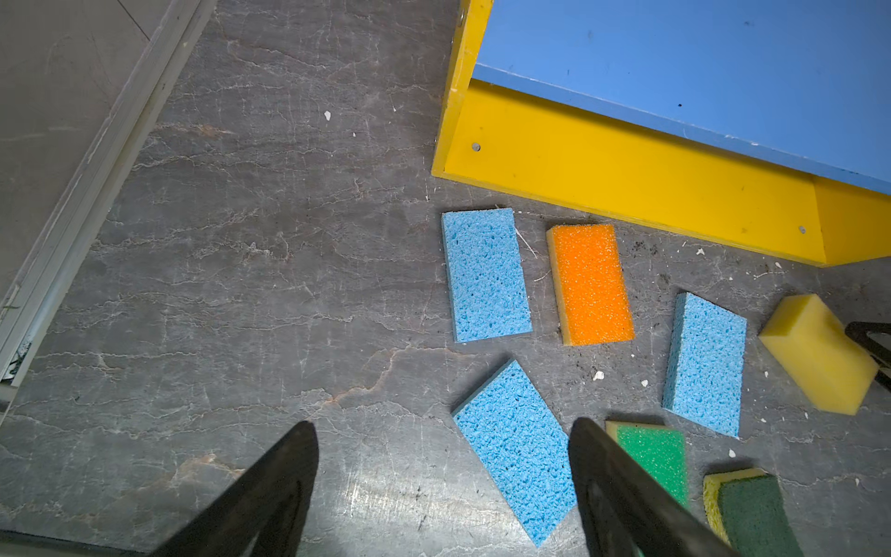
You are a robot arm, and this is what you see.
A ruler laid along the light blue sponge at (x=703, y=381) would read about 12cm.
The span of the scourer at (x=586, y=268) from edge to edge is 7cm.
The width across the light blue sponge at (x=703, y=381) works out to 8cm.
